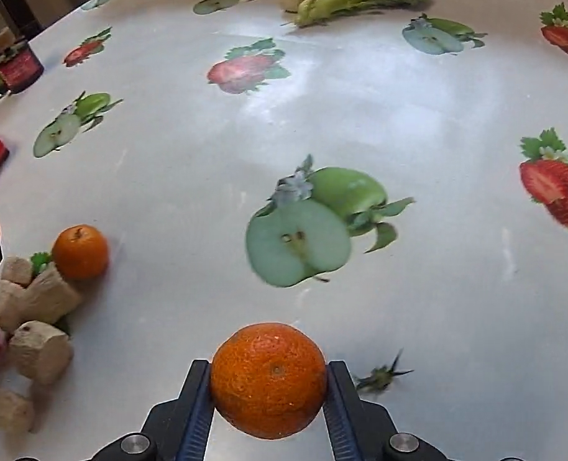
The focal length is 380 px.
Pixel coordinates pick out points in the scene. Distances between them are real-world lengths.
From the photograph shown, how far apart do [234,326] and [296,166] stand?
0.359 feet

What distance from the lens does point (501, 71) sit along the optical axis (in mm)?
283

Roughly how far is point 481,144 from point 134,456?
0.265m

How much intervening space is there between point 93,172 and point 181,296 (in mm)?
142

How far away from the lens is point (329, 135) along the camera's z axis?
256 millimetres

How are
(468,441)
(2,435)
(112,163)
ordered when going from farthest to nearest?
(112,163) → (2,435) → (468,441)

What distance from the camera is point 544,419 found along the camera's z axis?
0.141m

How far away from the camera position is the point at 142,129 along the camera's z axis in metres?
0.290

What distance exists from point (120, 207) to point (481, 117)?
269 millimetres

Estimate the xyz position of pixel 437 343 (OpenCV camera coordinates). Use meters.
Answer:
(0.076, 0.054, 0.172)

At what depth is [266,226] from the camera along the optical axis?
0.725 ft

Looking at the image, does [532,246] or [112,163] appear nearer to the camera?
[532,246]

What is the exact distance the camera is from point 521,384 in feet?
0.501

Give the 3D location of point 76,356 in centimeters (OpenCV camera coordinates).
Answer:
(-12.2, 7.1, 19.1)

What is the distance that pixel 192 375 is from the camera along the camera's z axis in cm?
10.1

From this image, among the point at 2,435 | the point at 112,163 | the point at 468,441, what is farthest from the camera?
the point at 112,163

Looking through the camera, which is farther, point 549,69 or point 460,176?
point 549,69

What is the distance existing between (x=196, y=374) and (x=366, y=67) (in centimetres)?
28.0

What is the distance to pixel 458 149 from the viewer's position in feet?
0.780

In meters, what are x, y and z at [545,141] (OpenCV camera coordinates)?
(0.196, -0.072, 0.235)

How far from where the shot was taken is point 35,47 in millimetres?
474

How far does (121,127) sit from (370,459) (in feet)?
1.015

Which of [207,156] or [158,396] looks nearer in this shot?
[158,396]
